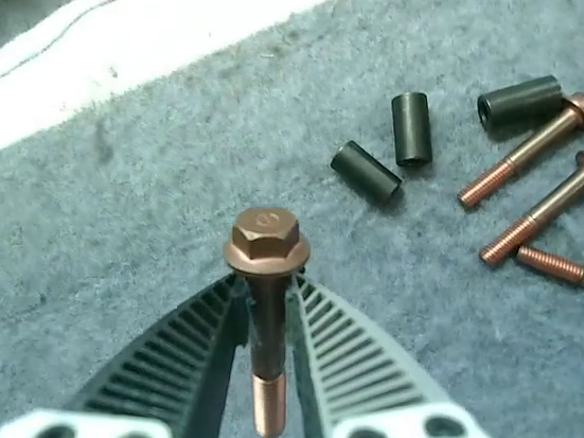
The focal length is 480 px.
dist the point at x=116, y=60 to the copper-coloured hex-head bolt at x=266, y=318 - 23.3 cm
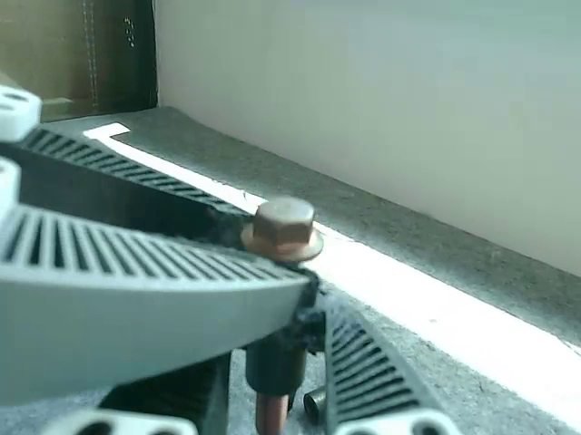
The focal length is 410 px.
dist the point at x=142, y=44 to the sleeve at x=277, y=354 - 71.4 cm
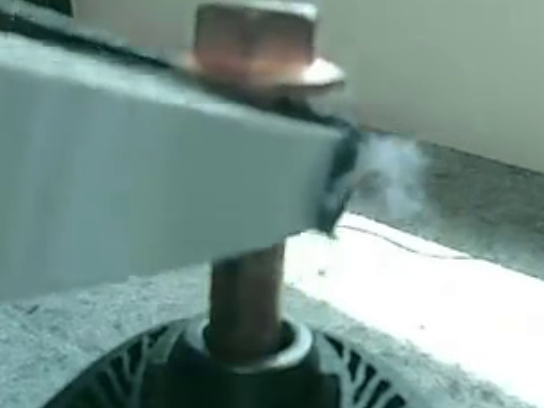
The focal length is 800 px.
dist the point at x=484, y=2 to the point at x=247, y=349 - 43.7 cm
